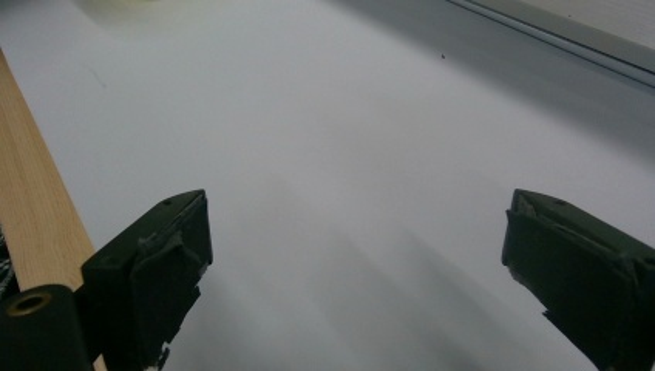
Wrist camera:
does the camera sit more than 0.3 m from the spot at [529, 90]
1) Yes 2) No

2

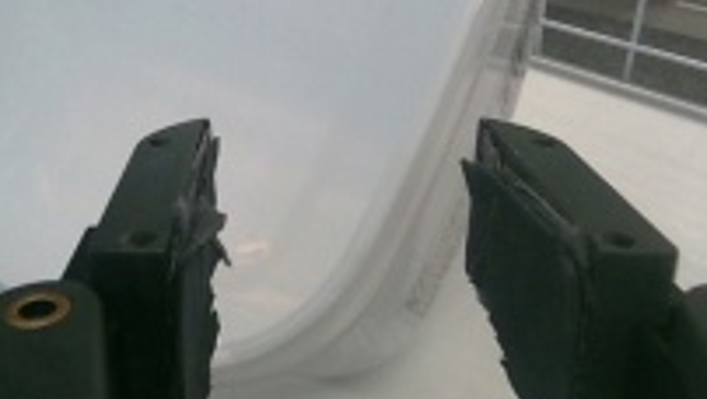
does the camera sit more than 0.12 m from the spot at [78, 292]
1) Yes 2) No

2

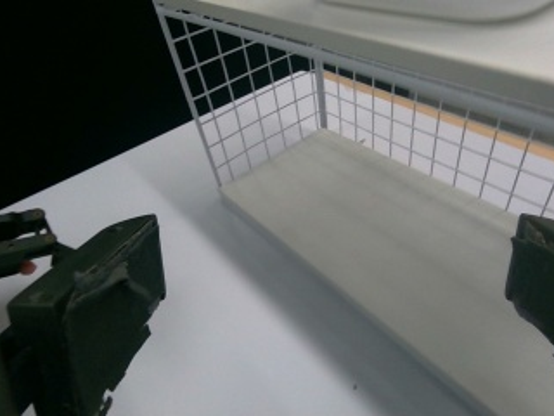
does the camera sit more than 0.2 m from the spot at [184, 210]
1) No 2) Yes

2

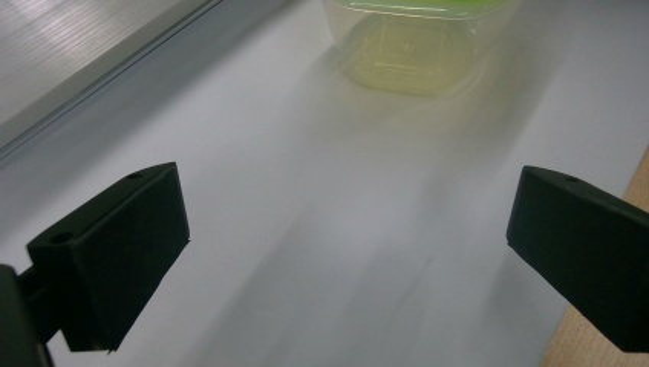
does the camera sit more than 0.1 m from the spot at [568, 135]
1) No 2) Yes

2

